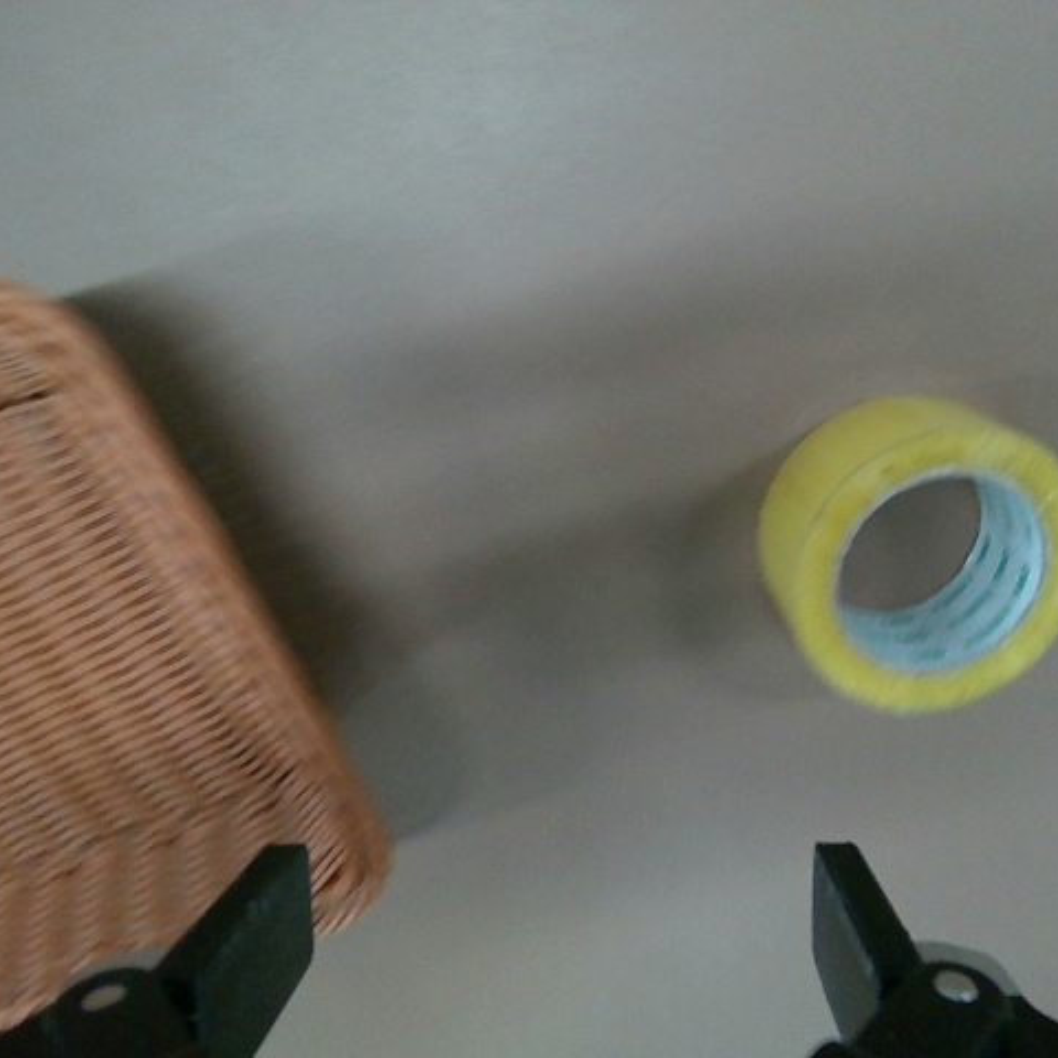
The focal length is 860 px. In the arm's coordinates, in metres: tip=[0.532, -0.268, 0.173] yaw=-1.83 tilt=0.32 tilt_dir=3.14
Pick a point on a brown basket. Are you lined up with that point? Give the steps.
Brown basket: pixel (117, 728)
Where the gripper would land: (549, 520)
Error right in the picture ≈ -0.177 m
Error up in the picture ≈ -0.078 m
Picture right, in the arm's axes = (cos(yaw), sin(yaw)) = (cos(-1.83), sin(-1.83)) = (-0.256, -0.967)
Picture up, in the arm's axes = (-sin(yaw), cos(yaw)) = (0.967, -0.256)
Move = error right · picture right + error up · picture up = -0.177 · (-0.256, -0.967) + (-0.078) · (0.967, -0.256) = (-0.030, 0.191) m
Goal = tip + move = (0.532, -0.268) + (-0.030, 0.191) = (0.502, -0.077) m
Distance to move = √((-0.030)² + 0.191²) = 0.193 m
Lined up (within 0.02 m)? 0.193 ≥ 0.02, so no
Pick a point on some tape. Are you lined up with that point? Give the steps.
Tape: pixel (931, 655)
Where the gripper would land: (549, 520)
Error right in the picture ≈ 0.147 m
Error up in the picture ≈ -0.055 m
Picture right, in the arm's axes = (cos(yaw), sin(yaw)) = (cos(-1.83), sin(-1.83)) = (-0.256, -0.967)
Picture up, in the arm's axes = (-sin(yaw), cos(yaw)) = (0.967, -0.256)
Move = error right · picture right + error up · picture up = 0.147 · (-0.256, -0.967) + (-0.055) · (0.967, -0.256) = (-0.091, -0.128) m
Goal = tip + move = (0.532, -0.268) + (-0.091, -0.128) = (0.441, -0.396) m
Distance to move = √((-0.091)² + (-0.128)²) = 0.157 m
Lined up (within 0.02 m)? 0.157 ≥ 0.02, so no
